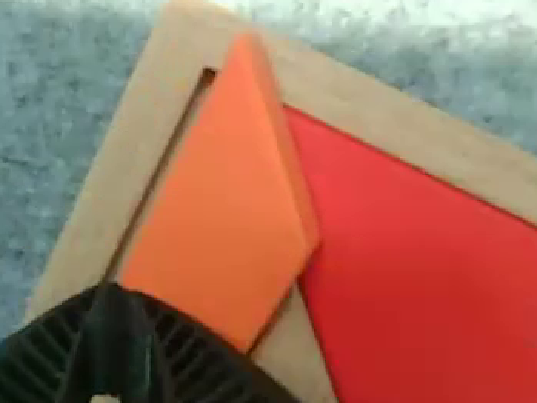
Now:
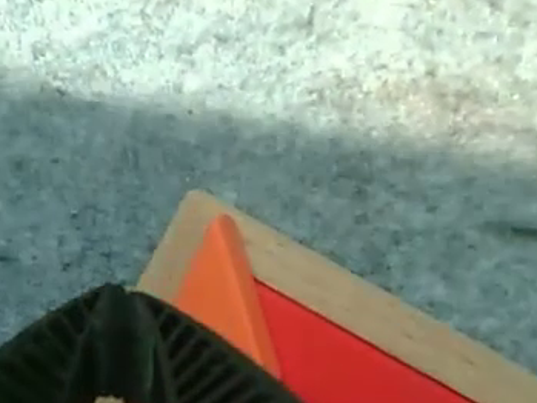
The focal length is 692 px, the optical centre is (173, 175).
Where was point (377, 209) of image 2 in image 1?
[419, 1]
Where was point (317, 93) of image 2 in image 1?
out of view
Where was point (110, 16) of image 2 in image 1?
out of view
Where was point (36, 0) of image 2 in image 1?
out of view
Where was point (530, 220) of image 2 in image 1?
out of view
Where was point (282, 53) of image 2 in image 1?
out of view
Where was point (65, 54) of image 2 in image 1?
out of view
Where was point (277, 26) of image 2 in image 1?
out of view
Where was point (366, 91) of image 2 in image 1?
out of view
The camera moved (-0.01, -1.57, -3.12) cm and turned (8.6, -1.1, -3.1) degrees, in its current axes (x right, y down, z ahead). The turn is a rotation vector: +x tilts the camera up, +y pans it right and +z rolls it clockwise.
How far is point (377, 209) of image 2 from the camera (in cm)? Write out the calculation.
In image 1: (419, 1)
Lens distortion: small
Without the rotation = (419, 1) rotated by (-8.6, 1.1, 3.1) degrees = (434, 121)
Parallax in y = 121 - 209 = -88 px
Pixels from centre = 121 - 175 = -54 px
Depth = (focal length · move down - pixels from centre · move ahead) / parallax = (692 · (-1.57) - (-54) · (-3.12)) / (-88) = (-1086.44 - 168.48) / (-88) = -1254.92 / (-88) = 14.3 cm
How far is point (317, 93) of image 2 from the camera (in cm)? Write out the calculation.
In image 1: out of view, so can't triangulate
Estimated depth ≈ 14.5 cm
